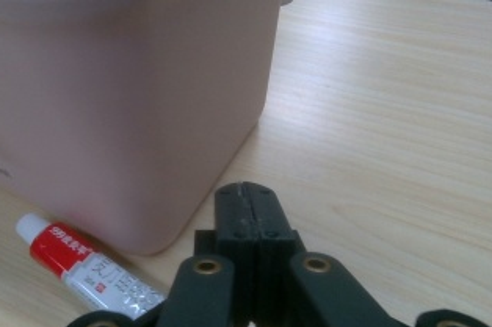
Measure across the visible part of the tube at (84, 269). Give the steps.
Actual size ~ 2.0 cm
Edge pixels: (70, 288), (98, 251)
Apparent size = sqrt((98 - 70)**2 + (288 - 251)**2) = 46 px
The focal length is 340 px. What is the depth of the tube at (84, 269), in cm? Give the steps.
Depth = focal length * actual size / apparent size = 340 * 2.0 / 46 = 14.8 cm
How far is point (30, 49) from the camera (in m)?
0.07
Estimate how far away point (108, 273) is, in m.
0.15
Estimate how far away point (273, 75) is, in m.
0.28
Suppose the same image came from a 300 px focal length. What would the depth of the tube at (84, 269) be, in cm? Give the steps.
Depth = focal length * actual size / apparent size = 300 * 2.0 / 46 = 13.0 cm
